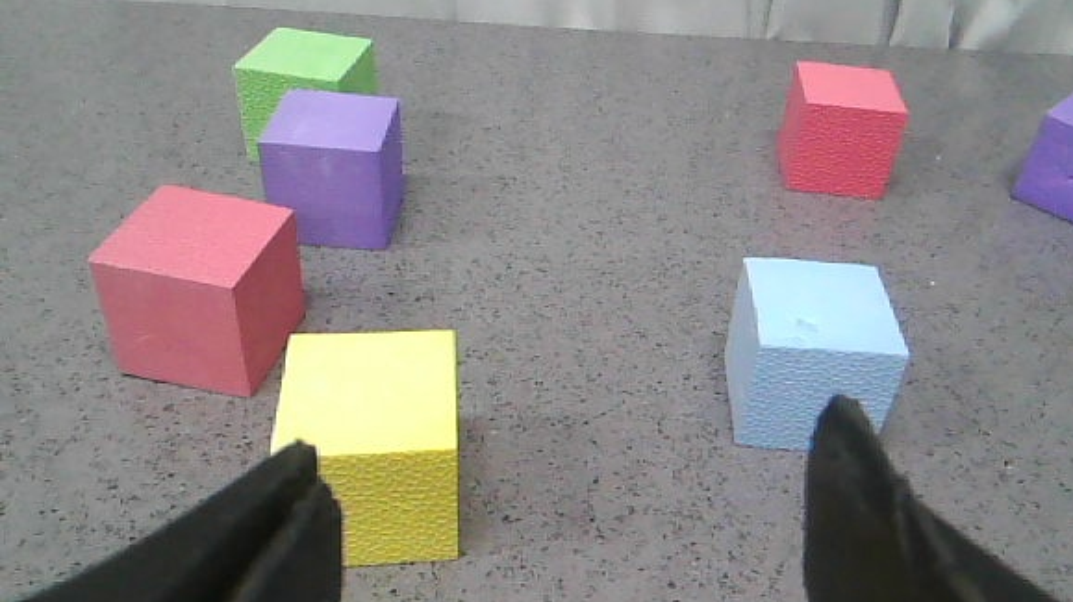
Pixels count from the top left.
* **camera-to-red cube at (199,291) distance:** 36.0 centimetres.
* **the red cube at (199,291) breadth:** 9.0 centimetres.
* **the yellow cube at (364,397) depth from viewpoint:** 31.6 centimetres.
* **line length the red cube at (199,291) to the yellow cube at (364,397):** 9.5 centimetres.
